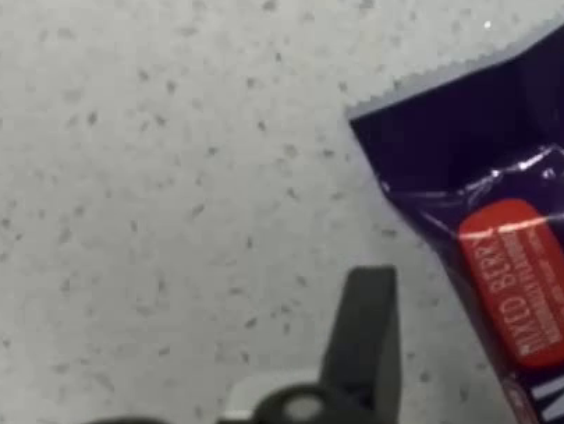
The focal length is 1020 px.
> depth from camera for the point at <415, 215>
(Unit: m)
0.211 m
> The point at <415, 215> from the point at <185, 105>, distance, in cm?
5.6 cm
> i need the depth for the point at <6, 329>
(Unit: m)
0.247 m
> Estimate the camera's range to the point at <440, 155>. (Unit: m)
0.206 m
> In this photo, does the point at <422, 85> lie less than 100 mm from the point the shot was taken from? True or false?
false
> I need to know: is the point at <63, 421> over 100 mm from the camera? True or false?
true
